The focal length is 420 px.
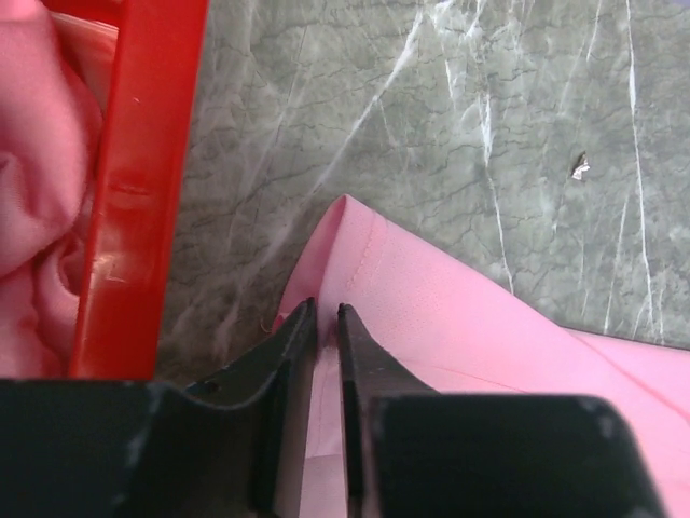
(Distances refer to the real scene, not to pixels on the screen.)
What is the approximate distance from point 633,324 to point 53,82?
0.287 m

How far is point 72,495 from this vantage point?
0.095 feet

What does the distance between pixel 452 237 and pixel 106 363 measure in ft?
0.496

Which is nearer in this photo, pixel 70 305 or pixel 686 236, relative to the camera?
pixel 70 305

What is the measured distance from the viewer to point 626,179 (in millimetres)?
229

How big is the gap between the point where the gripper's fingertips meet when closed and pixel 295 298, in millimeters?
20

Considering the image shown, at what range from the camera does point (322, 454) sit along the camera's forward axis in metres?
0.173

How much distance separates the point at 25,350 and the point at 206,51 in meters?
0.114

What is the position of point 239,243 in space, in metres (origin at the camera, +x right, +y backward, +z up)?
(-0.039, -0.159, 0.007)

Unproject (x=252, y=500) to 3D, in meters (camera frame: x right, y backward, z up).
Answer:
(-0.014, -0.064, -0.036)

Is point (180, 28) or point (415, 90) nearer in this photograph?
point (180, 28)

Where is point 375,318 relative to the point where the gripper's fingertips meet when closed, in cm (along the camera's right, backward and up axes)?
(1.9, -2.5, -0.6)

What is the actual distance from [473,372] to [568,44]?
167 millimetres

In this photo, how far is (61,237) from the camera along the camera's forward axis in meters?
0.115

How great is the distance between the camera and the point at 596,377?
22.0cm

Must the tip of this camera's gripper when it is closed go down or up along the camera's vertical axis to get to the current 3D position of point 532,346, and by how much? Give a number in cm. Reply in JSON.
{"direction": "down", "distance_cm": 2.4}

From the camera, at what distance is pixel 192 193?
0.496 ft

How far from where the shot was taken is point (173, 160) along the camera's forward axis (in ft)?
0.253

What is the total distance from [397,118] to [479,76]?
0.047 metres

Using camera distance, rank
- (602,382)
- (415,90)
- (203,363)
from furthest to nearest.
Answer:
(602,382), (415,90), (203,363)

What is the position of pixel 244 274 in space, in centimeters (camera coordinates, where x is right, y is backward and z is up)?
(-3.8, -16.0, -0.5)

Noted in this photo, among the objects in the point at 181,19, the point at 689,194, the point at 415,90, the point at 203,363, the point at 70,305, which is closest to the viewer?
the point at 181,19

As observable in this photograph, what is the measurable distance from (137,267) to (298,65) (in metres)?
0.116

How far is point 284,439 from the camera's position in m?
0.075

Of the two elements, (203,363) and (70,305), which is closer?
(70,305)

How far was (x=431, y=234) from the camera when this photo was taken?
0.188m

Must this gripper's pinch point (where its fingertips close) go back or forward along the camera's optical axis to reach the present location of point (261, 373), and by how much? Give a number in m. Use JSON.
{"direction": "back", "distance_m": 0.066}
